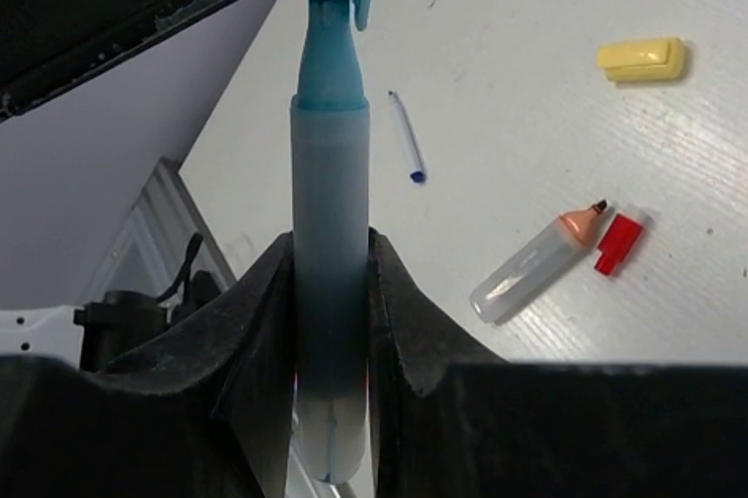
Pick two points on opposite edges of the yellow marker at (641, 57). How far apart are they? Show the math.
Actual size ≈ 2.3 cm
Opposite edges: (640, 39), (643, 80)
Apparent size = √((643 − 640)² + (80 − 39)²) = 41 px
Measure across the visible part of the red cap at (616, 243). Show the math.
Actual size ≈ 3.5 cm
Opposite edges: (598, 272), (633, 217)
Apparent size = √((633 − 598)² + (272 − 217)²) = 65 px
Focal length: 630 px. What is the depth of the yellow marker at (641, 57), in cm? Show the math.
Distance = focal length × actual size ÷ apparent size = 630 × 2.3 ÷ 41 = 35.3 cm
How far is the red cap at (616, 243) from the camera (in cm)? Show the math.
Distance = focal length × actual size ÷ apparent size = 630 × 3.5 ÷ 65 = 33.9 cm
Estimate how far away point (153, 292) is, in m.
0.694
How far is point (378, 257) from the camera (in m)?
0.122
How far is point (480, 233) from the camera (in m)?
0.415
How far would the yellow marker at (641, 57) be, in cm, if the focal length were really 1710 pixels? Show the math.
Distance = focal length × actual size ÷ apparent size = 1710 × 2.3 ÷ 41 = 95.9 cm
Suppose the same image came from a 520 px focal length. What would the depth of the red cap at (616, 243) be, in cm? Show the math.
Distance = focal length × actual size ÷ apparent size = 520 × 3.5 ÷ 65 = 28.0 cm
